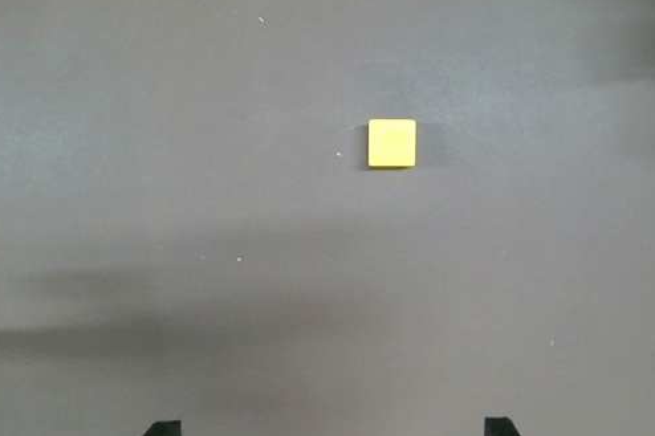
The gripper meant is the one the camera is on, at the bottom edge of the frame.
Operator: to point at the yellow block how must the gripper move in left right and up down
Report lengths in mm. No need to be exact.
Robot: Right 37 mm, up 128 mm.
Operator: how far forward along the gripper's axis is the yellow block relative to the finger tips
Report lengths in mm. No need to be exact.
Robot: 392 mm.
